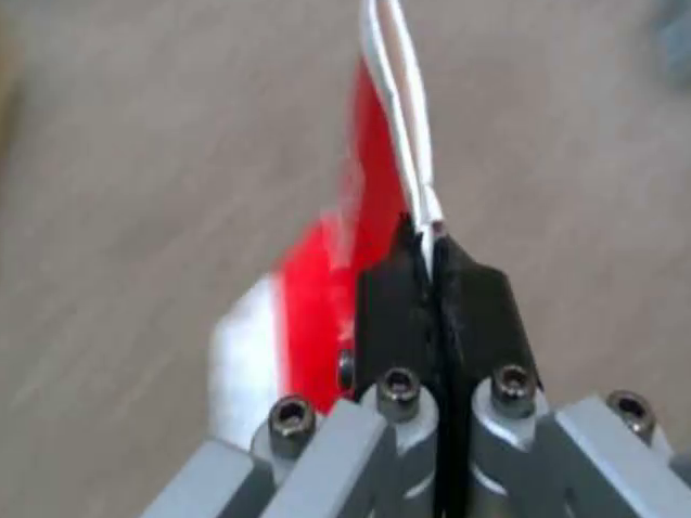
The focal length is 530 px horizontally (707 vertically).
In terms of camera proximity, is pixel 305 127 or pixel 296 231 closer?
pixel 296 231

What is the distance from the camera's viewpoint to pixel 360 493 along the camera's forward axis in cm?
7.4

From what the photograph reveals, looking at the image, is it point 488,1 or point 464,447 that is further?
point 488,1

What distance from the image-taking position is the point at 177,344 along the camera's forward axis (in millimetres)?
235

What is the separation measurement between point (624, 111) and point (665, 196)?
0.201ft

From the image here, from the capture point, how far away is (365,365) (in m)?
0.101

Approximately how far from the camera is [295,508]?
68 mm

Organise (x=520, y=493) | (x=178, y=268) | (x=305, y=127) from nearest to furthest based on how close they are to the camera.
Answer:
(x=520, y=493) → (x=178, y=268) → (x=305, y=127)

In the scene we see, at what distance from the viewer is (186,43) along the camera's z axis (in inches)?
13.99

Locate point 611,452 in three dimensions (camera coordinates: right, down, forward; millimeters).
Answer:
(37, 20, 70)

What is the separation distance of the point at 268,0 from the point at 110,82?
4.78 inches

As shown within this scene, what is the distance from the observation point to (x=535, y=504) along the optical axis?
0.085 m

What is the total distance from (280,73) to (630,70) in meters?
0.243

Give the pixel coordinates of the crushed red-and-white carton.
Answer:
(372, 190)

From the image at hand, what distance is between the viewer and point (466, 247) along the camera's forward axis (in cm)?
27.0

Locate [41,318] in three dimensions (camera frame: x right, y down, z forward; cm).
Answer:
(-13.5, 2.0, 24.1)

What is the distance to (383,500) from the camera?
3.25 inches

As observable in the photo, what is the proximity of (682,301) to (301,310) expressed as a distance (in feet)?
0.639
